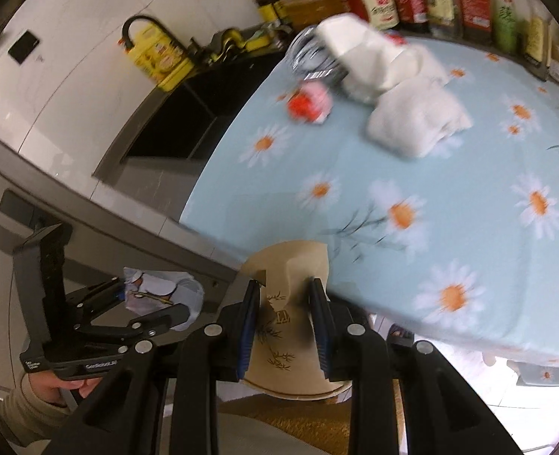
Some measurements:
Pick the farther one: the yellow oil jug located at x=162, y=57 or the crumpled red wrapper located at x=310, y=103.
the yellow oil jug
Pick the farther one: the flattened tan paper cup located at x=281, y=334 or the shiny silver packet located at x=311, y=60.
the shiny silver packet
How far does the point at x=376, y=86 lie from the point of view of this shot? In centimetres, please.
16.5 cm
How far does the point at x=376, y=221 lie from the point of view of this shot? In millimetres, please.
170 mm
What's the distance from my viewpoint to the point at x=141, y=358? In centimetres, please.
5.7 cm
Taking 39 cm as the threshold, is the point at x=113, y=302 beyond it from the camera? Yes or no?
no
